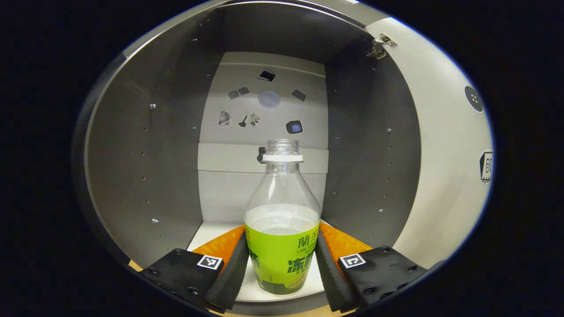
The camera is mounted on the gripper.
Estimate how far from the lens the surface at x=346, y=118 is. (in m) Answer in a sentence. From where the picture was taken, the surface at x=346, y=118 is about 0.300 m away.
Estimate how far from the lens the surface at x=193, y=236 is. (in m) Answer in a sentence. From where the picture was taken, the surface at x=193, y=236 is about 0.231 m away.
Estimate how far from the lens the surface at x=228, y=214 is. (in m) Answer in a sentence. From where the picture was taken, the surface at x=228, y=214 is about 0.324 m away.
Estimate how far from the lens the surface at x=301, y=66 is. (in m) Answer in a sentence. From where the picture was taken, the surface at x=301, y=66 is about 0.372 m away.
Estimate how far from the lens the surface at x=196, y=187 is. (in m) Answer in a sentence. From where the picture was taken, the surface at x=196, y=187 is about 0.297 m away.
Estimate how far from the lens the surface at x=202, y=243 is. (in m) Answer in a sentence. From where the picture was taken, the surface at x=202, y=243 is about 0.209 m away.
